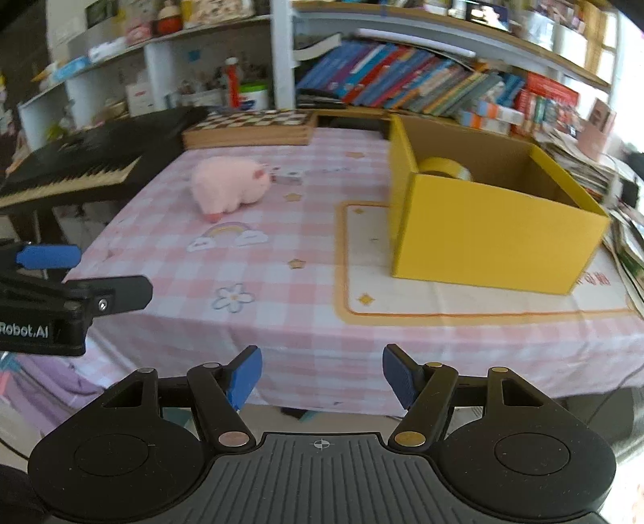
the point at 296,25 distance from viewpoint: 67 cm
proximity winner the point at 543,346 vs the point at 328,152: the point at 543,346
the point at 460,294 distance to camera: 29 cm
